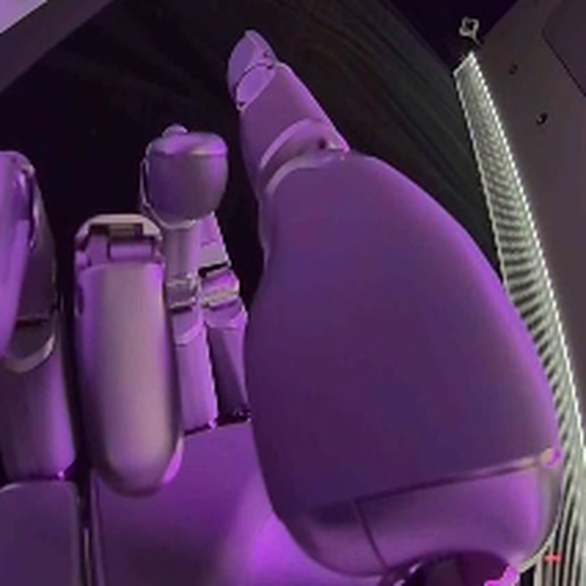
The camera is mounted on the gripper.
Q: Quick check: how far is the spot at (496, 75) from the spot at (372, 50)? Answer in m. Reply in plain English.
A: Measured in 3D, the distance from the spot at (496, 75) to the spot at (372, 50) is 1.08 m.
Q: Compare the spot at (372, 50) with the spot at (579, 326): which one is closer to the camera? Reply in plain English.
A: Comparing the spot at (372, 50) with the spot at (579, 326), the nearer to the camera is the spot at (579, 326).
Q: What is the distance between the camera and the spot at (496, 75)? Answer in m. Reply in plain English.
A: The spot at (496, 75) appears at a camera distance of 2.14 m.
Q: What's the depth to the spot at (438, 125)? Answer in m. Reply in plain English.
A: The z-distance from the camera to the spot at (438, 125) is 1.93 m.
Q: which is deeper the spot at (570, 337) or the spot at (485, 78)
Reply in plain English.
A: Of the two, the spot at (570, 337) and the spot at (485, 78), the farther is the spot at (485, 78).
Q: In this picture, how far from the camera is the spot at (441, 4)? Answer in m. Reply in plain English.
A: The distance between the camera and the spot at (441, 4) comes out to 2.25 m.
